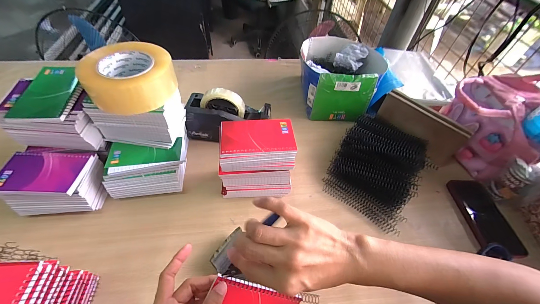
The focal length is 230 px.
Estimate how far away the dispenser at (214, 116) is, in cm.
55.3
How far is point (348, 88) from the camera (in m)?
0.60
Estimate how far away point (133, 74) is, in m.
0.34
